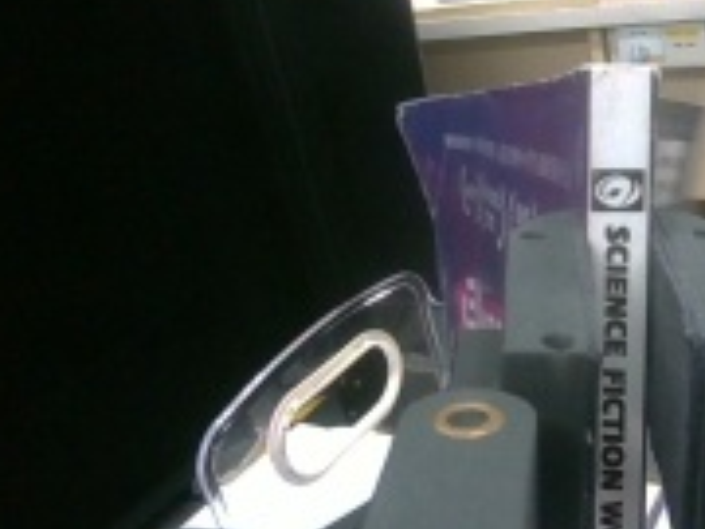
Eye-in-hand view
Prompt: Between the point at (487, 417) and the point at (76, 299), which is nearer the lens?
Response: point at (487, 417)

Prompt: Give an estimate of the distance between the point at (76, 299) and the point at (131, 444). [cm]
Response: 27

Prompt: If you measured from the camera, how much farther would the point at (178, 519) be than the point at (68, 25)? [cm]
Response: 27

Prompt: Need depth of the point at (131, 444) from the camera. [cm]
Response: 148

Prompt: Please report the distance between the lens and the point at (405, 45). [cm]
Response: 131

Prompt: Depth estimate for the point at (64, 393), please. [cm]
Response: 138

